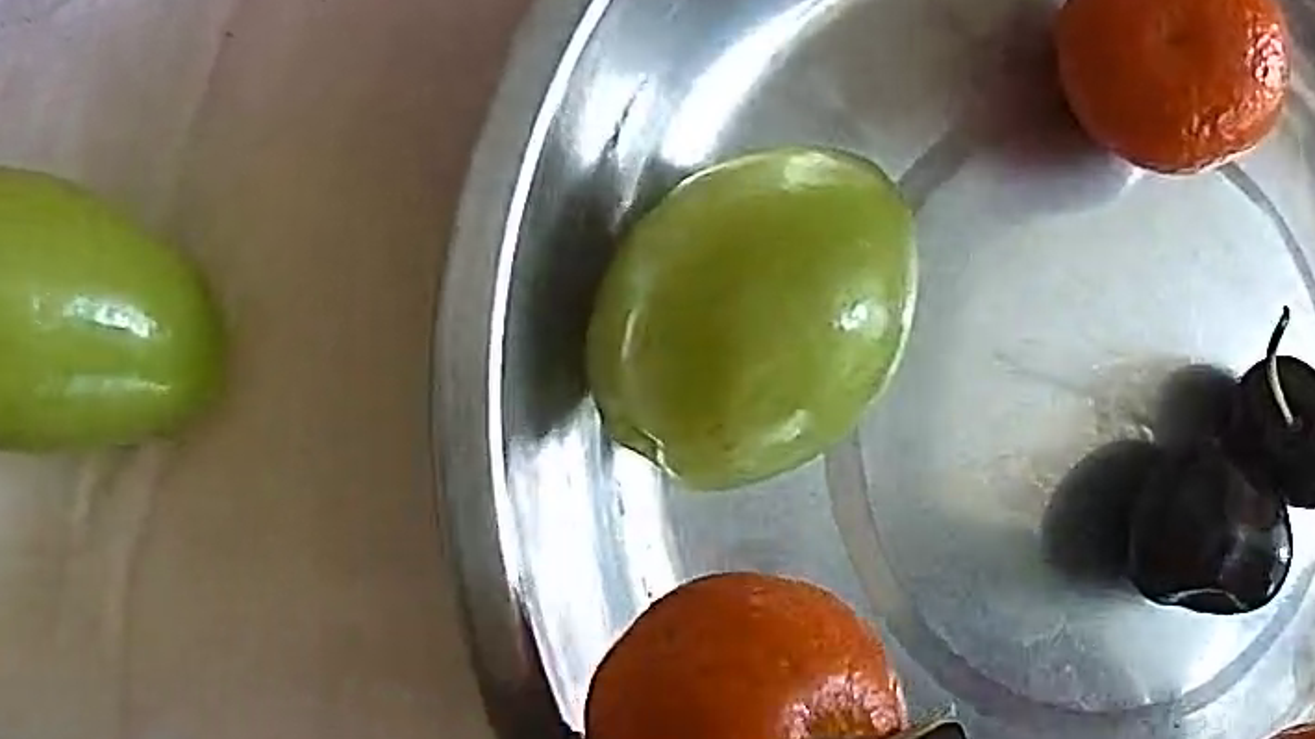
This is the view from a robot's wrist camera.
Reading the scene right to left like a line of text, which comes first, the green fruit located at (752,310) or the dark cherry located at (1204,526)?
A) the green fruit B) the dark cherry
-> B
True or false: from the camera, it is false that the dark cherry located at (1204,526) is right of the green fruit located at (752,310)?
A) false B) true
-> A
